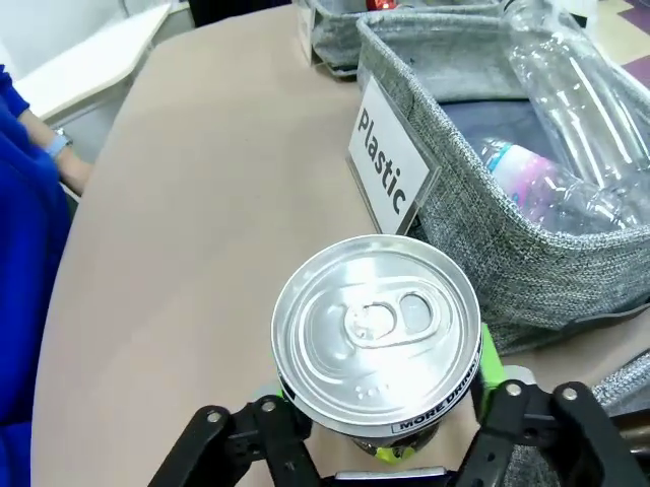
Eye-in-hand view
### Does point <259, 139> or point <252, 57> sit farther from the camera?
point <252, 57>

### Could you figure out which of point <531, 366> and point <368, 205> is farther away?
point <368, 205>

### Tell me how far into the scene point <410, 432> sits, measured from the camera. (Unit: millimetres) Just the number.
80

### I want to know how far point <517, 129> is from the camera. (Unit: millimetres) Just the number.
309

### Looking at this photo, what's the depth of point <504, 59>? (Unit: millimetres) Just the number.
332

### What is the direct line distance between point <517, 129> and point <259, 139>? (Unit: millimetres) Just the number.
255

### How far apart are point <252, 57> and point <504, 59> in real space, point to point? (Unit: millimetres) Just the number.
347

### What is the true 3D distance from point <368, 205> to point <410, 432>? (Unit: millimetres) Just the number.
219

